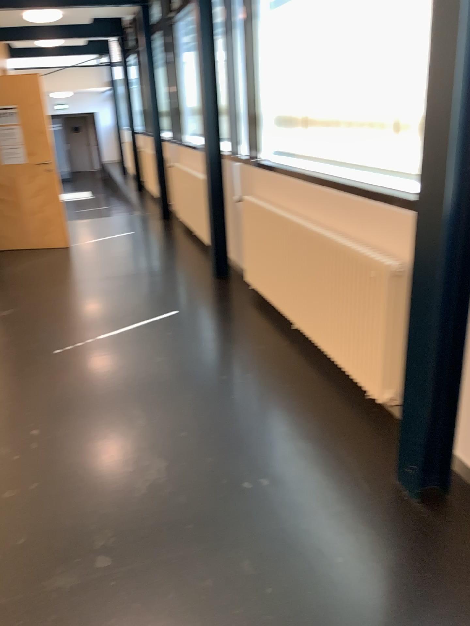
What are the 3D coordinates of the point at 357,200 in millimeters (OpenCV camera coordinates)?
(703, -602, 2975)

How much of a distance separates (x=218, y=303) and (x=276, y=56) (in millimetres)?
2166

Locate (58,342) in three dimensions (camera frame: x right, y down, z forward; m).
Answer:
(-1.27, 0.26, 3.79)

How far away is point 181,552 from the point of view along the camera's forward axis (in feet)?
6.41

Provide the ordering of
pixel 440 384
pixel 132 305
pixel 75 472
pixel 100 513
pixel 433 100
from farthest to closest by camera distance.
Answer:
pixel 132 305 → pixel 75 472 → pixel 100 513 → pixel 440 384 → pixel 433 100

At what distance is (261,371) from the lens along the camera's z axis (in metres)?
3.23

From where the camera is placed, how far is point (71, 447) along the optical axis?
8.53ft

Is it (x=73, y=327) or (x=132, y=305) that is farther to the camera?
(x=132, y=305)

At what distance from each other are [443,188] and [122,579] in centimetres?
174

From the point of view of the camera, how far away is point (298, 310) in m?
3.84

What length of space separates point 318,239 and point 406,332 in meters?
1.10

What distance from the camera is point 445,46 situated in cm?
164

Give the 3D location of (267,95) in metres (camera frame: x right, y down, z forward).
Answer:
(0.28, -1.82, 4.51)

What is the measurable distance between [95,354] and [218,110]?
99.1 inches

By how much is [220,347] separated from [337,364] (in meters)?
0.81

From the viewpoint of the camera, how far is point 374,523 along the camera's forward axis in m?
2.04

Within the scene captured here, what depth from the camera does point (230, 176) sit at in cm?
488

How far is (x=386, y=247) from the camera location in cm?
263

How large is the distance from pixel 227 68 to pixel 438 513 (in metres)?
3.88

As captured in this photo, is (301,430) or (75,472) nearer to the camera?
(75,472)

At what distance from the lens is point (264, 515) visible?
2.11 meters

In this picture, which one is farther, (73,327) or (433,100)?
(73,327)

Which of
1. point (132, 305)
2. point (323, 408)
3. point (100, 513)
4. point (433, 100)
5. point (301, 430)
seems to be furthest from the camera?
point (132, 305)
